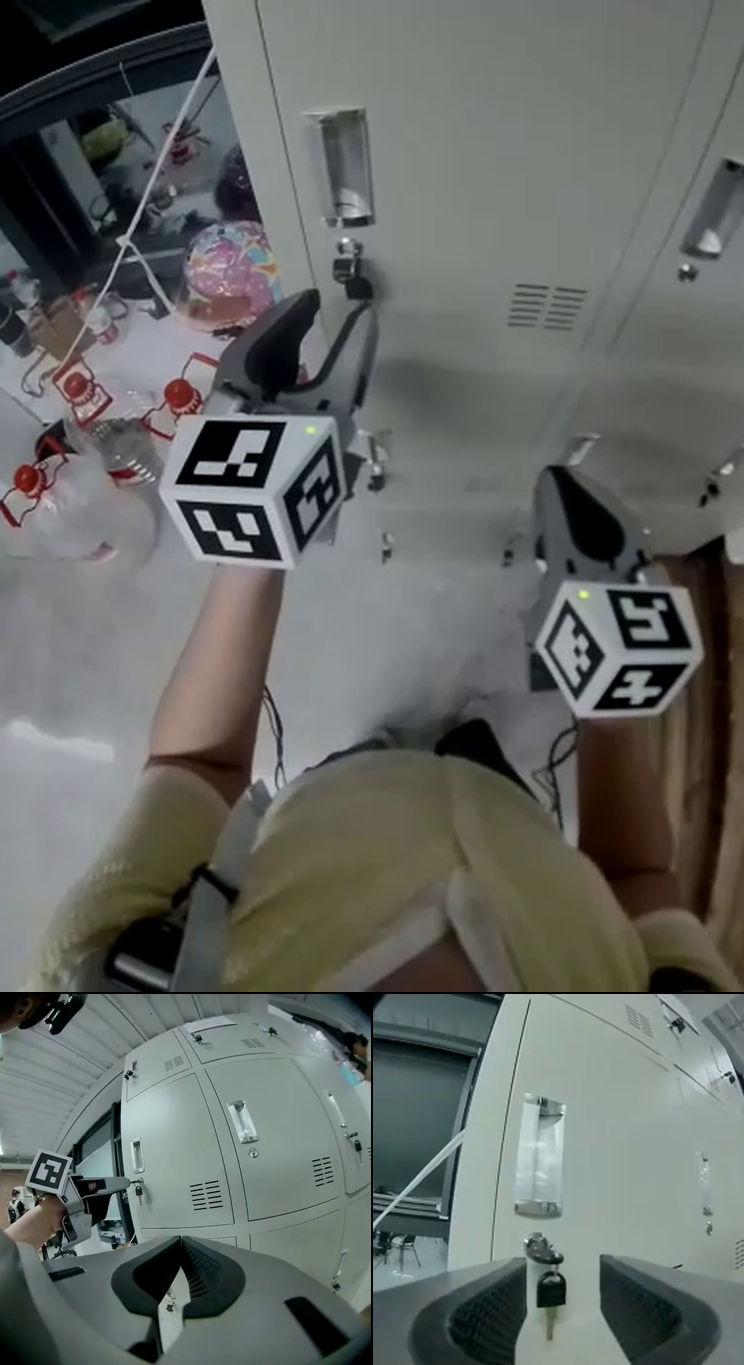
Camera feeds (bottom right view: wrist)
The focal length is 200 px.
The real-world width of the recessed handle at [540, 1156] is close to 4.0 centimeters.
